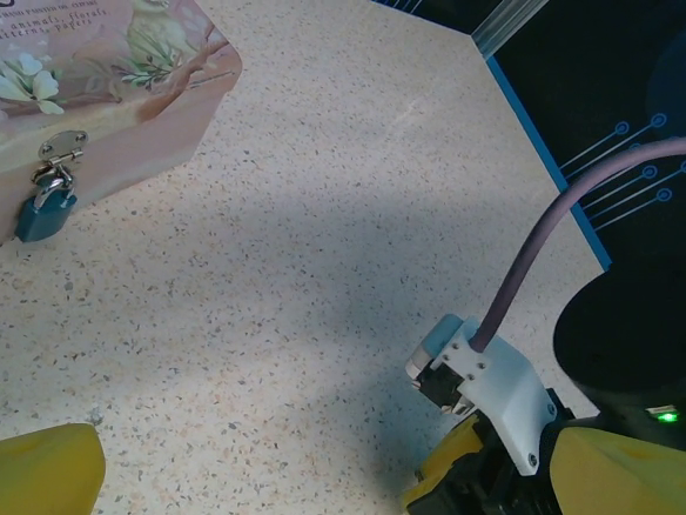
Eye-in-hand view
(1) Would a small pan to the left move the pink illustrated tin at column 85, row 106 closer to the edge of the picture? Return JSON.
Solution: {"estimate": "no"}
(2) Sweeping your eyes across from the left edge, would the small blue padlock at column 40, row 219 be seen after or before the midpoint? Return JSON.
Solution: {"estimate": "before"}
(3) Which way, left or right, would I slide the gripper in a photo edit to move it toward the small blue padlock at column 40, row 219? Return JSON.
Solution: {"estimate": "left"}
